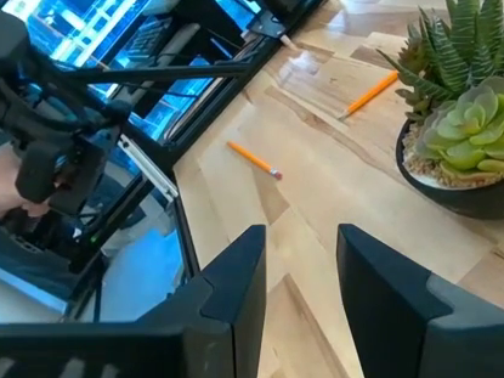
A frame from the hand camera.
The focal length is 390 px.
In the wrist camera view, aligning the jaws with the plant at (481, 134) takes a move of 10 cm to the right and 0 cm up.
The plant at (481, 134) lies ahead of the gripper tips, along the gripper axis, by 11 cm.
